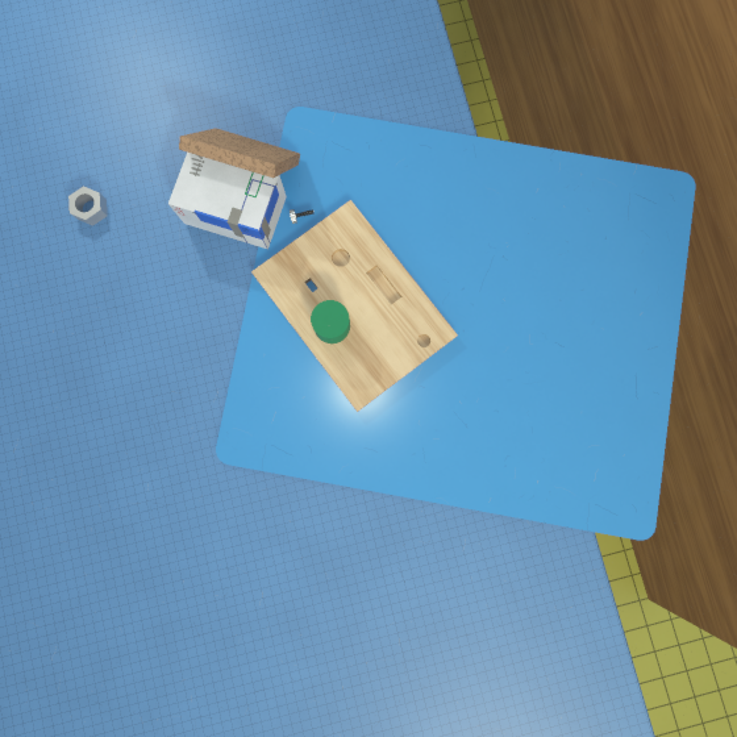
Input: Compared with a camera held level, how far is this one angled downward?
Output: 83 degrees.
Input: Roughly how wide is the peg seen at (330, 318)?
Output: 4 centimeters.
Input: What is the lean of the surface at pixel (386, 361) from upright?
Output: 90 degrees.
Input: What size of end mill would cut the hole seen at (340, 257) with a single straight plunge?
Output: 2 centimeters.
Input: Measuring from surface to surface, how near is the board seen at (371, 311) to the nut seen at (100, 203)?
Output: 17 centimeters.
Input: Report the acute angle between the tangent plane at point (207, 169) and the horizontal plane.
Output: 0 degrees.
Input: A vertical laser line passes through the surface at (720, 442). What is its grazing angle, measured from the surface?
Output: 0 degrees.
